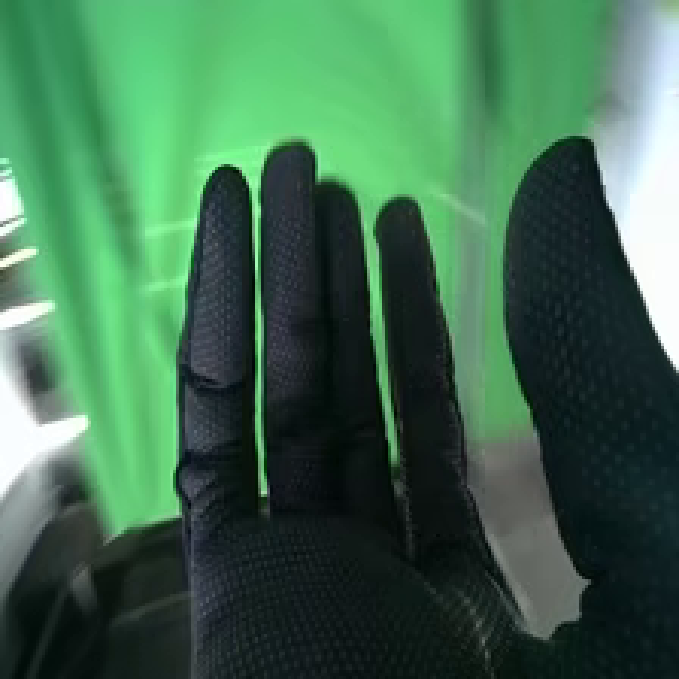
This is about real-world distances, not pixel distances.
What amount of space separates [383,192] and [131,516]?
1.162 meters

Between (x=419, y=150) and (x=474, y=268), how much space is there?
1.196 feet

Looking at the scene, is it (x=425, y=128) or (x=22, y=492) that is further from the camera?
(x=22, y=492)

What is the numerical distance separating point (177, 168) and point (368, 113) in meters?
0.602

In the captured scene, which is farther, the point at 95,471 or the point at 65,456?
the point at 65,456

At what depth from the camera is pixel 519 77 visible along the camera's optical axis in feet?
3.942

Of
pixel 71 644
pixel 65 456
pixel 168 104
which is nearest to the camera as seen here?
pixel 168 104

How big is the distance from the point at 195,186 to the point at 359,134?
524mm

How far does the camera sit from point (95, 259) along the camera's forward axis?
1085mm

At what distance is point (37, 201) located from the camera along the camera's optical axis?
1029mm

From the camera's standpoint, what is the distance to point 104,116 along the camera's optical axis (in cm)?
100.0

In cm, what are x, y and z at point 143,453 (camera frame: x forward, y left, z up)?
(124.0, 72.5, -23.7)

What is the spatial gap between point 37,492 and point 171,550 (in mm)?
1518

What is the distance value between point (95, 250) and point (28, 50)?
0.333m

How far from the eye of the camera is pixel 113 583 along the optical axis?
2291 mm

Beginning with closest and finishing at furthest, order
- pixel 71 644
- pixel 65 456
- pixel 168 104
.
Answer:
pixel 168 104
pixel 71 644
pixel 65 456

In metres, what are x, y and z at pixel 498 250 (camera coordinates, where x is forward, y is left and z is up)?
(1.342, -0.613, 0.193)

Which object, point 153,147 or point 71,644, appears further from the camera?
point 71,644

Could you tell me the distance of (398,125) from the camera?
1.131 m

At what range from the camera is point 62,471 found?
10.345ft

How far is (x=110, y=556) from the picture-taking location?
2.396 m

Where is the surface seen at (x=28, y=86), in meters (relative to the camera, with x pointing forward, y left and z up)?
(0.964, 0.890, 0.401)

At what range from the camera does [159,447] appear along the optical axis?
124.0 cm
